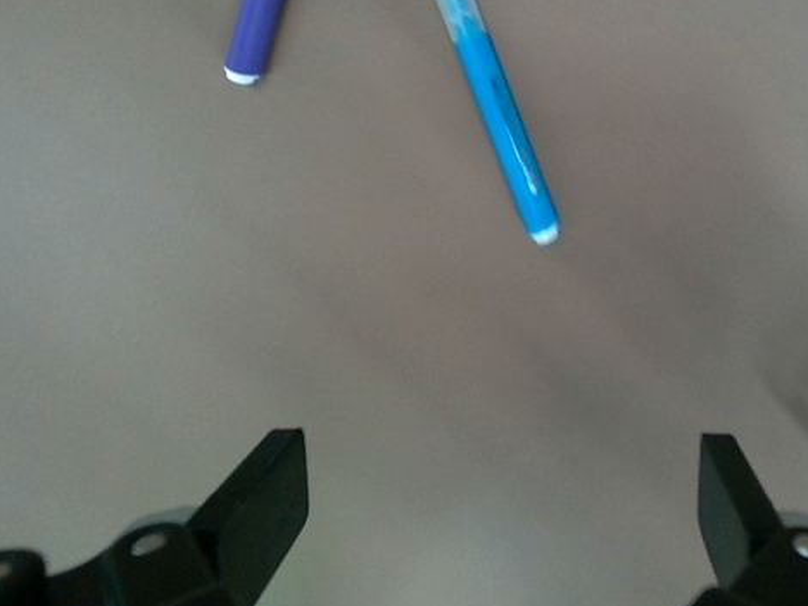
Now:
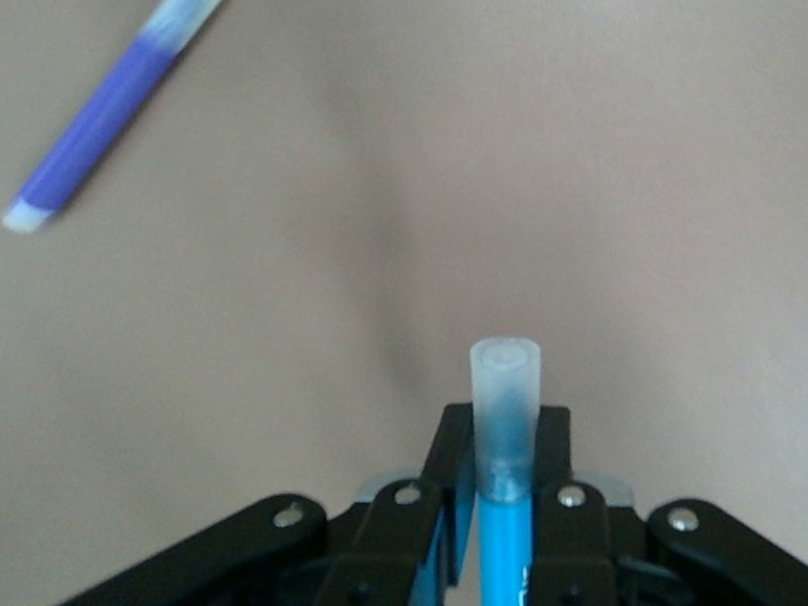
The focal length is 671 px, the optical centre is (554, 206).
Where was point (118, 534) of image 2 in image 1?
[395, 346]
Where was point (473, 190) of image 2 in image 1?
out of view
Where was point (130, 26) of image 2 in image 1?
out of view
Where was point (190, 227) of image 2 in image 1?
[375, 53]
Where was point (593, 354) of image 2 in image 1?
[797, 78]
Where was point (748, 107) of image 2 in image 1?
out of view
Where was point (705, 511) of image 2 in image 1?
on the gripper
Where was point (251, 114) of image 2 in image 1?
out of view
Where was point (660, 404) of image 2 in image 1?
out of view
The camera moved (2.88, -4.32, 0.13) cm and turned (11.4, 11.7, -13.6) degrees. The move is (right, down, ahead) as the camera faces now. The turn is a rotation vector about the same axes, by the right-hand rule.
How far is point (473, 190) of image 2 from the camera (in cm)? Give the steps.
Same point in image 1: out of view, so can't triangulate
Depth ≈ 28.2 cm
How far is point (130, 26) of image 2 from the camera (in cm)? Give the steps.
Same point in image 1: out of view, so can't triangulate
Depth ≈ 27.0 cm
